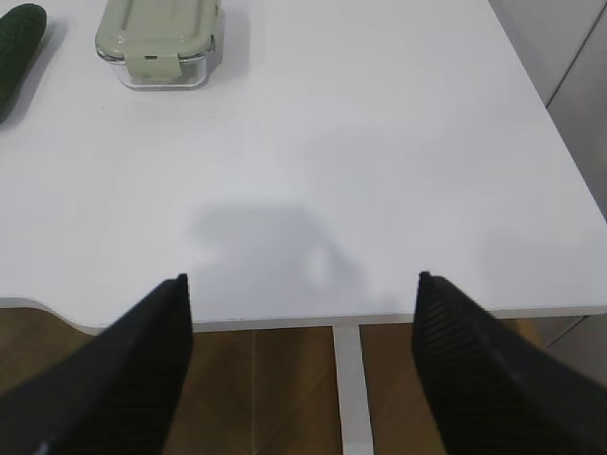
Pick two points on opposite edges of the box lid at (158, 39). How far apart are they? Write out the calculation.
True span ~ 9.7 cm
Edges: (96, 39), (211, 39)
Span in the image = 211 - 96 = 115 px
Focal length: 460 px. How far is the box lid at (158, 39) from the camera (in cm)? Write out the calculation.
Depth = focal length * true span / span in the image = 460 * 9.7 / 115 = 38.8 cm
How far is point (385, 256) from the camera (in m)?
0.360
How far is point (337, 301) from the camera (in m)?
0.338
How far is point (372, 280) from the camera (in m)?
0.349
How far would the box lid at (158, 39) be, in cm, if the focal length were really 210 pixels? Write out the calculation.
Depth = focal length * true span / span in the image = 210 * 9.7 / 115 = 17.7 cm
